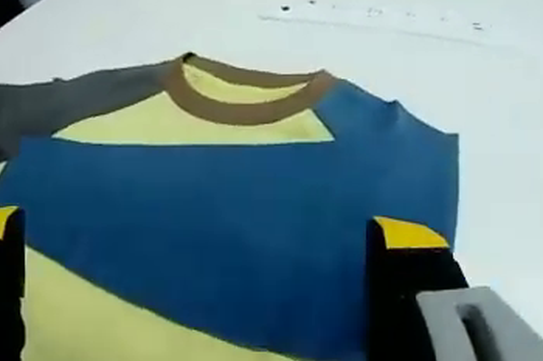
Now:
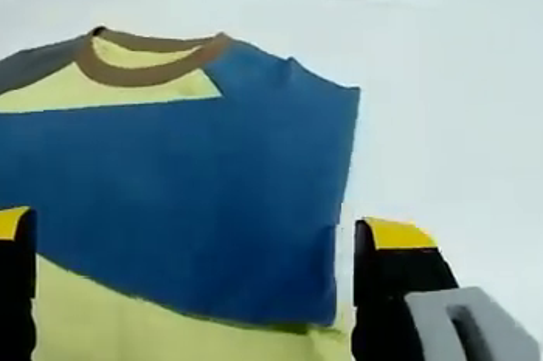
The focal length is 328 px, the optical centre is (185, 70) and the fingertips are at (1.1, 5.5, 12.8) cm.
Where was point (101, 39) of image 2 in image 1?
[192, 67]
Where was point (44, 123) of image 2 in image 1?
[132, 157]
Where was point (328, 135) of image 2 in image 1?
[432, 185]
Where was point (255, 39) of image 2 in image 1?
[352, 77]
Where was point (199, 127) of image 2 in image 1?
[306, 172]
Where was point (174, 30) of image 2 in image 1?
[263, 60]
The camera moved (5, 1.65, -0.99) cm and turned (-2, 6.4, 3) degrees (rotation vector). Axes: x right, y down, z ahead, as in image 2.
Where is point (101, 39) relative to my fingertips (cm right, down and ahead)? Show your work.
Same point in image 1: (192, 67)
Lens distortion: small
Without the rotation = (192, 67) rotated by (2, -6.4, -3) degrees = (155, 56)
Parallax in x = 155 - 101 = 54 px
Pixels from centre = 155 - 185 = -30 px
Depth = (focal length * move right - pixels from centre * move ahead) / parallax = (328 * 5 - (-30) * (-0.99)) / 54 = (1640 - 29.7) / 54 = 1610.3 / 54 = 29.8 cm
Right of the camera: about -7.8 cm
Down from the camera: about -2.9 cm
Offset = (right, down, depth) - fingertips = (-7.8, -2.9, 29.8) - (1.1, 5.5, 12.8) = (-8.9, -8.4, 17.0) cm
Between the fingers? no
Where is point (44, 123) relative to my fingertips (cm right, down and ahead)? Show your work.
Same point in image 1: (132, 157)
Lens distortion: too large to triangulate
Estimated depth: about 22.5 cm
Right of the camera: about -10.4 cm
Down from the camera: about 3.9 cm
Offset = (right, down, depth) - fingertips = (-10.4, 3.9, 22.5) - (1.1, 5.5, 12.8) = (-11.5, -1.6, 9.7) cm
Between the fingers? no
